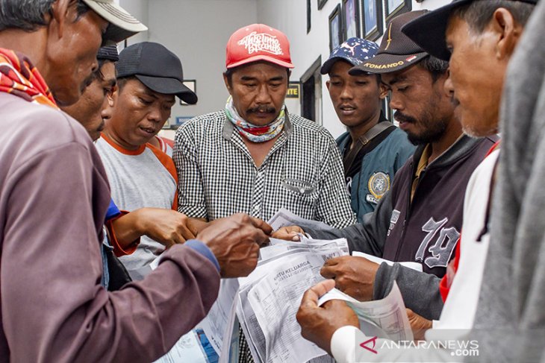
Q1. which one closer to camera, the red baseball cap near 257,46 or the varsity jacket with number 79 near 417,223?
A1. It's the varsity jacket with number 79.

